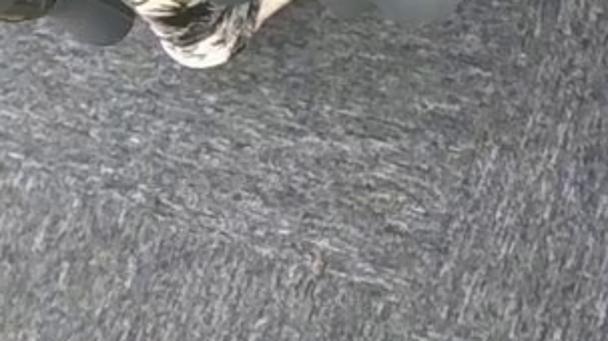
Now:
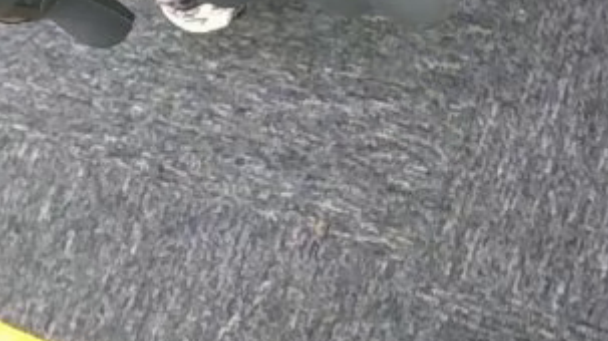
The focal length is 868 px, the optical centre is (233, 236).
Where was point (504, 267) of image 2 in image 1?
[501, 312]
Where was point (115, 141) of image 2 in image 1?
[111, 172]
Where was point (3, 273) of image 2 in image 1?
out of view
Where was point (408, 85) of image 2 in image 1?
[407, 125]
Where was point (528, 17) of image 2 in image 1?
[529, 60]
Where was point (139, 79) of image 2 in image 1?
[137, 110]
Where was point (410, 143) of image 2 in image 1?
[408, 184]
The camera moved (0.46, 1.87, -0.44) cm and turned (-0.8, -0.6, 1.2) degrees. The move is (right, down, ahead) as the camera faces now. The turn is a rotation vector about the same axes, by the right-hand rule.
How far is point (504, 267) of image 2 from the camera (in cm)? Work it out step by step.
In image 1: (501, 312)
Lens distortion: small
With the camera's turn undone = (501, 312) rotated by (0.8, 0.6, -1.2) degrees = (512, 294)
Parallax in y = 294 - 267 = 27 px
Pixels from centre = 294 - 236 = 58 px
Depth = (focal length × move down - pixels from centre × move ahead) / parallax = (868 × 1.87 - 58 × (-0.44)) / 27 = (1623.16 - (-25.52)) / 27 = 1648.68 / 27 = 61.1 cm
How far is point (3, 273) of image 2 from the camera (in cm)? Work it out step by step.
In image 1: out of view, so can't triangulate
Depth by eye ≈ 74.3 cm
